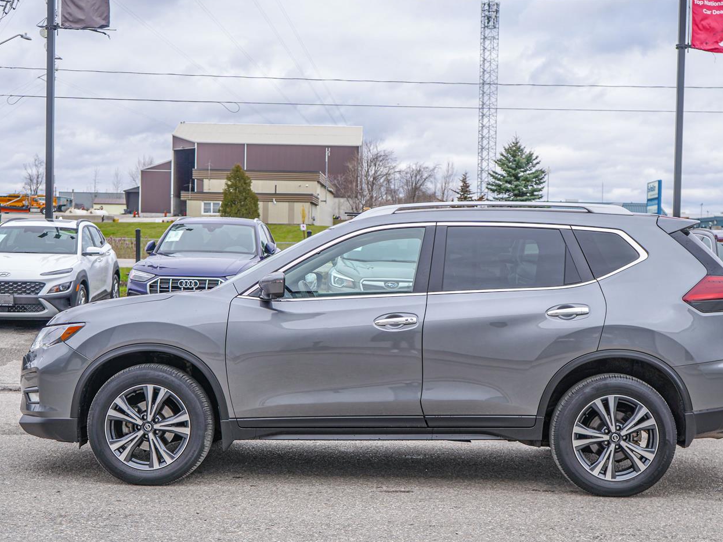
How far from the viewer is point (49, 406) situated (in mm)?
5674

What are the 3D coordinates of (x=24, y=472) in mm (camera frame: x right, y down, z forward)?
(-2258, 1357, 5956)

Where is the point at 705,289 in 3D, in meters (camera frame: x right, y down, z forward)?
(2.18, 0.12, 5.49)

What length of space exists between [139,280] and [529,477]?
824 cm

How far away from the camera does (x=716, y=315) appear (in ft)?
17.9

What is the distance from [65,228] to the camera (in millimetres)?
15429

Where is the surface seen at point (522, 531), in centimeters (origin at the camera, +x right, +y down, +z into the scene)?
(89, 144, 478)

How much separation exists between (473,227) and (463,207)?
188 mm

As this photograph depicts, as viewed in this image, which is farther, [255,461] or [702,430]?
[255,461]

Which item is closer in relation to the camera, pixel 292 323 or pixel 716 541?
pixel 716 541

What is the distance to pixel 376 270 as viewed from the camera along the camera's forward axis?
5.66 metres

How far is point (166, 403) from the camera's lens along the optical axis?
5.61 metres

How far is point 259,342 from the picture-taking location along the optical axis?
5509 millimetres

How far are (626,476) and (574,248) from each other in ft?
4.87

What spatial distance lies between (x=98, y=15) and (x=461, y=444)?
54.0 ft

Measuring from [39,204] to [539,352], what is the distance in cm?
7091

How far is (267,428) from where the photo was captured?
5542mm

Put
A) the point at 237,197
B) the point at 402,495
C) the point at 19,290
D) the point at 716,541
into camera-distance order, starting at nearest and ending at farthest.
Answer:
the point at 716,541, the point at 402,495, the point at 19,290, the point at 237,197

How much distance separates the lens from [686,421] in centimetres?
541

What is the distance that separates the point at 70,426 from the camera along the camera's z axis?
222 inches

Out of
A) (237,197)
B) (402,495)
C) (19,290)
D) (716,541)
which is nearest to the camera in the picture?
(716,541)

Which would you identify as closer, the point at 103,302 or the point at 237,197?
the point at 103,302

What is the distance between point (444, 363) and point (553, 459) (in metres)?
1.49
